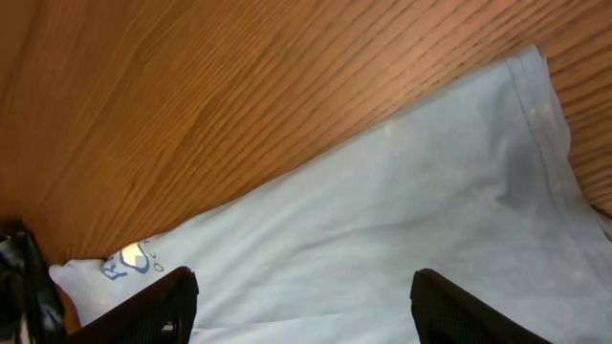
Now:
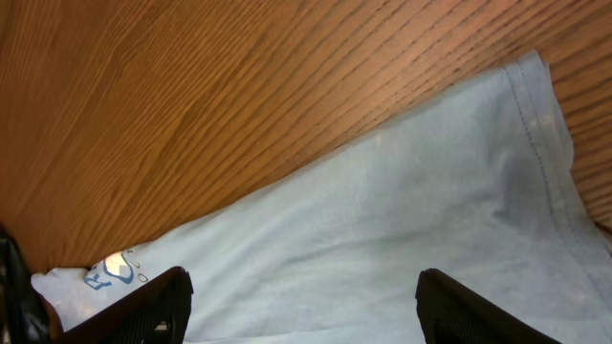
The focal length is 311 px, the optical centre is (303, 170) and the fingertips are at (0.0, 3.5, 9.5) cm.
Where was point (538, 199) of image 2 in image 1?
[537, 182]
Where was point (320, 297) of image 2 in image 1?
[331, 283]
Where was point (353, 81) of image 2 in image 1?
[364, 76]
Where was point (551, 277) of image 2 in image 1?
[549, 256]
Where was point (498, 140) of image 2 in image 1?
[500, 128]
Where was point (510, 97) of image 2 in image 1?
[511, 88]
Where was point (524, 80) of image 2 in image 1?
[524, 72]
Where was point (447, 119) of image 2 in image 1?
[452, 110]
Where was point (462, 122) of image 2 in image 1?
[466, 112]
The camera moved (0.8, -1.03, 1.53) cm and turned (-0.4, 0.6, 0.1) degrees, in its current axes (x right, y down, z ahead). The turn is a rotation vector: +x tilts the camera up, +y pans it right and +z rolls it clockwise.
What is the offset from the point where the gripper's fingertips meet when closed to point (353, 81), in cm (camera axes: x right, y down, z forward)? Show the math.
Match in image 1: (364, 76)
Lens distortion: small
Corrected for the turn = (364, 76) rotated by (0.4, -0.6, -0.1) degrees = (361, 74)
Disparity in x = 361 - 353 = 8 px, too small to triangulate
Depth ≈ 21.5 cm
Right of the camera = (x - centre x) × depth / focal length = (353 - 303) × 21.5 / 311 = 3.5 cm
Down from the camera = (y - centre y) × depth / focal length = (81 - 170) × 21.5 / 311 = -6.2 cm
Offset = (right, down, depth) - fingertips = (3.5, -6.2, 21.5) - (0.0, 3.5, 9.5) = (3.5, -9.7, 12.0) cm
If I closed now, would that point be between the fingertips? no
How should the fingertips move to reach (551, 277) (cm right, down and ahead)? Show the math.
Match in image 1: (549, 256)
Lens distortion: small
Corrected for the turn = (549, 256) rotated by (0.4, -0.6, -0.1) degrees = (543, 253)
Disparity in y = 253 - 277 = -24 px
Pixels from centre = 253 - 170 = 83 px
Depth = (focal length × move down - pixels from centre × move ahead) / disparity = (311 × (-1.03) - 83 × 1.53) / (-24) = (-320.33 - 126.99) / (-24) = -447.32 / (-24) = 18.6 cm
Right of the camera ≈ 15.0 cm
Down from the camera ≈ 6.5 cm
Offset = (right, down, depth) - fingertips = (15.0, 6.5, 18.6) - (0.0, 3.5, 9.5) = (15.0, 3.0, 9.1) cm
If I closed now, would that point be between the fingertips? no
